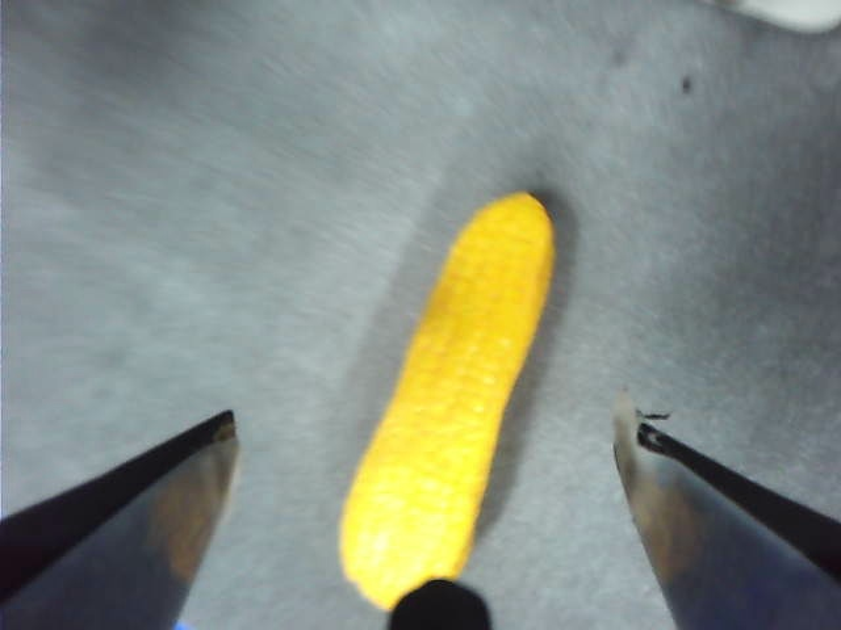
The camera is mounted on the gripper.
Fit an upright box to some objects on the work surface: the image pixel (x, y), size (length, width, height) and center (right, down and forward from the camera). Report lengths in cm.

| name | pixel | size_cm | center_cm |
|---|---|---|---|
| yellow corn cob | [411, 508] | [12.7, 3.8, 4.1] | [1.1, 2.2, 19.0] |

